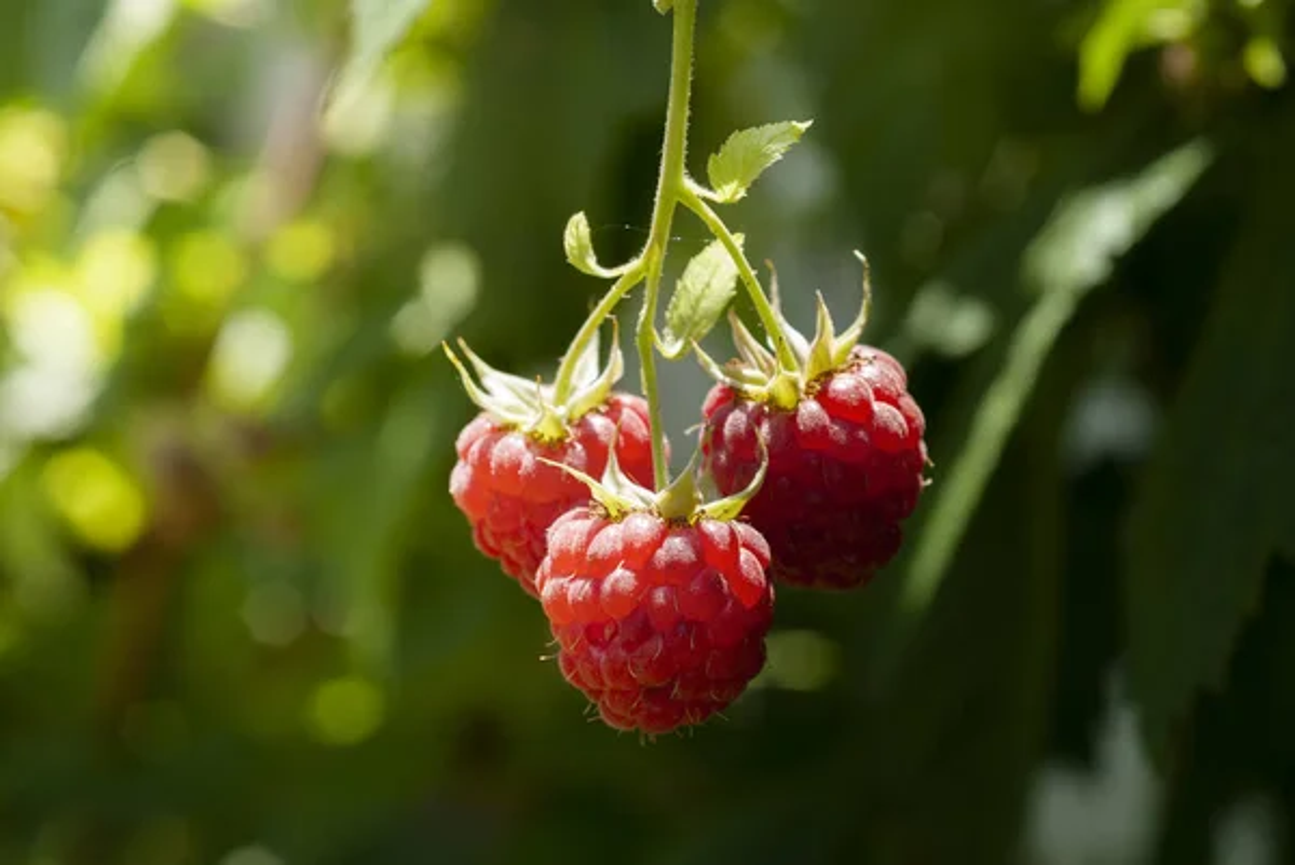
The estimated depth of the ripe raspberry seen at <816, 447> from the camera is 0.206m.
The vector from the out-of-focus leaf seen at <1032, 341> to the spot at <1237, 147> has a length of 0.038m.
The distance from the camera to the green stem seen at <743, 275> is 0.197m.
